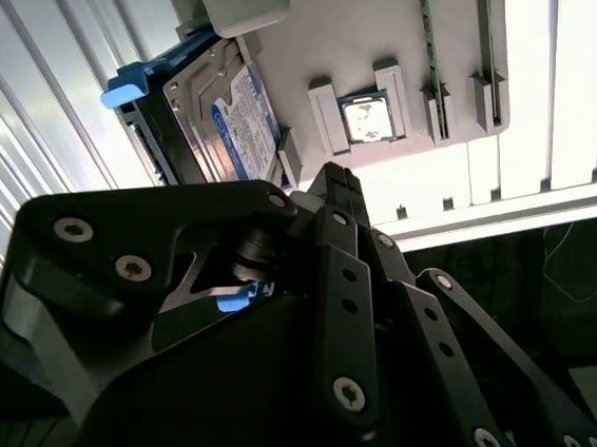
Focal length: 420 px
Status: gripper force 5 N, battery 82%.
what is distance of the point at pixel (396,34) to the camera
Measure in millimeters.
~278 millimeters.

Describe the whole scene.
A black mechanical gripper with visible screws fills the lower part of the view. Behind it, a grey holder carries a hard drive in a caddy with a blue piece, a small square chip-like part and two thin upright boards. The holder sits on a pale ribbed surface, and the area at the lower right is dark.

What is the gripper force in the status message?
The gripper force is 5 N.

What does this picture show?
A black robotic gripper is in front of a grey fixture that holds a hard drive and other computer parts.

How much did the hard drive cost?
The photo doesn't show what the hard drive cost.

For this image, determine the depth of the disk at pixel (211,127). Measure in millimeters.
~194 millimeters.

